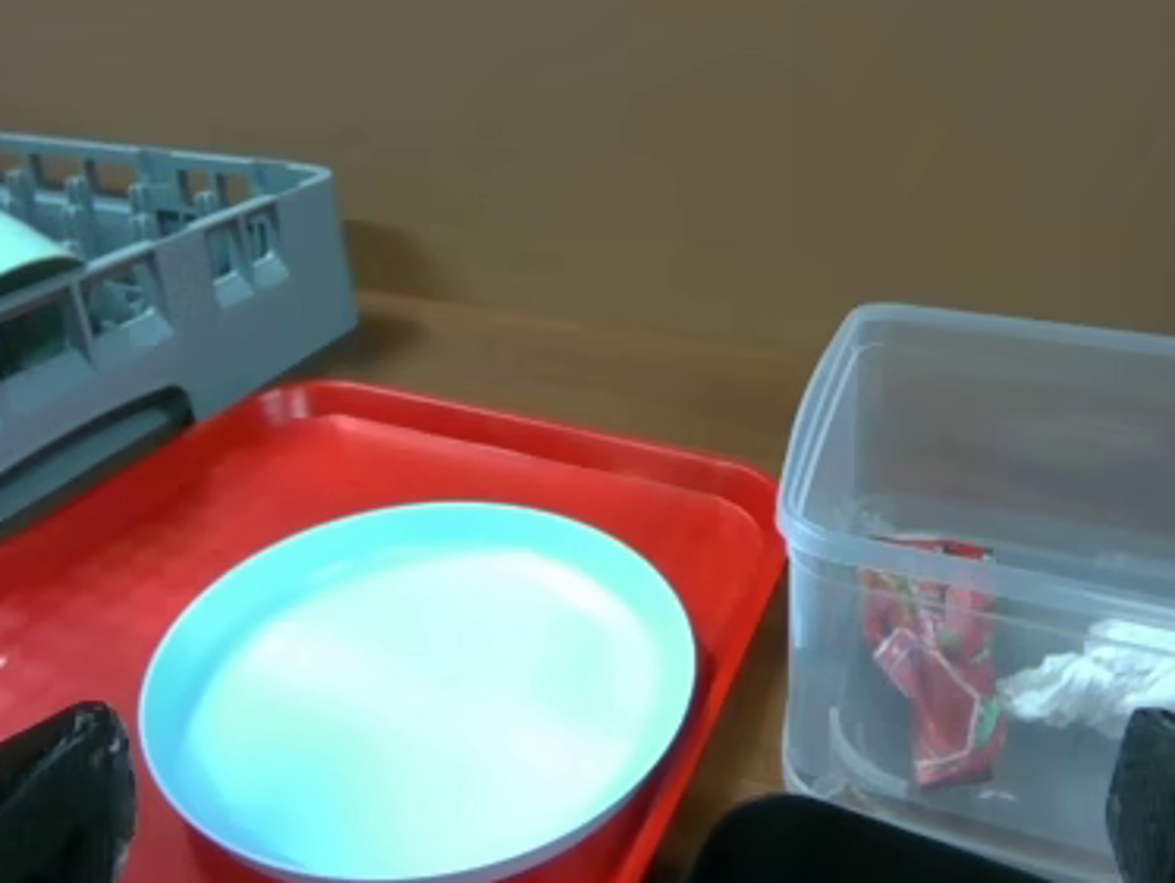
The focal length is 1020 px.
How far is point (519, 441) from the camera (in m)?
0.512
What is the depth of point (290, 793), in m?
0.316
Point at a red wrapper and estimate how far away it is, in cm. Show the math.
Pixel: (928, 620)
Edge pixels: (891, 679), (991, 668)
Apparent span = √((991 - 891)² + (679 - 668)²) = 101 px
Real span ≈ 2.8 cm
Depth = focal length × real span / apparent span = 1020 × 2.8 / 101 = 28.3 cm
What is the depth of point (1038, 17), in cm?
51.3
